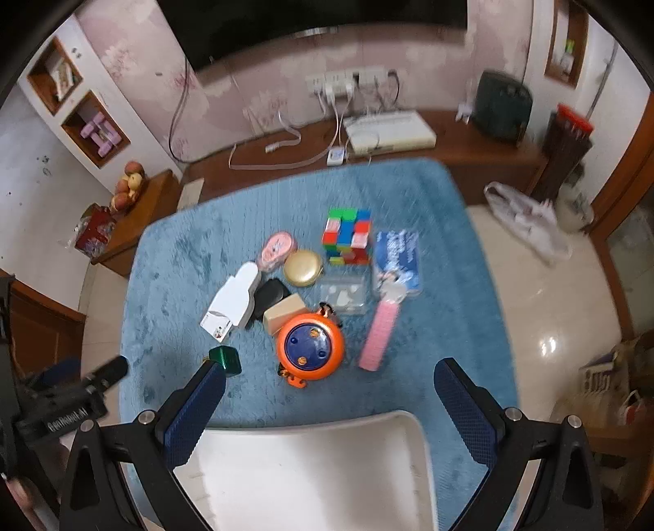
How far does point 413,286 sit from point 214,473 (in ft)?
1.22

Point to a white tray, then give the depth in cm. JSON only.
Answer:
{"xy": [319, 470], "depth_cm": 24.7}

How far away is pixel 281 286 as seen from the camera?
0.32 meters

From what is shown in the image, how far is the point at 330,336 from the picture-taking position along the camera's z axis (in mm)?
273

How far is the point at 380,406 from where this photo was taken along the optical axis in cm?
26.7

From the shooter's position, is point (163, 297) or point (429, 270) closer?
point (429, 270)

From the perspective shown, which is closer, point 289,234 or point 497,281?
point 289,234

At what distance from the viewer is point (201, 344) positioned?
1.102 feet

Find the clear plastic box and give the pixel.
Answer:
(343, 294)

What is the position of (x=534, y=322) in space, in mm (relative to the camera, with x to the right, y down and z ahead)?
(882, 149, 829)

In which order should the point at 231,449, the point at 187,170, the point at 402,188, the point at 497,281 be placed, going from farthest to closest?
the point at 187,170 → the point at 497,281 → the point at 402,188 → the point at 231,449

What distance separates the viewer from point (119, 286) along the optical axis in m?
1.33

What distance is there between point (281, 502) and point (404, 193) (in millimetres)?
481

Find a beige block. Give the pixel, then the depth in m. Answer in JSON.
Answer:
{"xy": [284, 313], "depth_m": 0.289}

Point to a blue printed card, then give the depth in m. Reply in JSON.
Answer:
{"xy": [399, 255], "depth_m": 0.295}

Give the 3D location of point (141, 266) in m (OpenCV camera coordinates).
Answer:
(-0.402, -0.047, 0.425)

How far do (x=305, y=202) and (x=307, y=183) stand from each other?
0.05m

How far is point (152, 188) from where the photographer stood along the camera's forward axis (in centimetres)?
87.2

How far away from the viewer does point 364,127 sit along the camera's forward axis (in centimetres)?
82.8

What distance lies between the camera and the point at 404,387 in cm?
27.0

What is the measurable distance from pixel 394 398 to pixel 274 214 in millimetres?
327
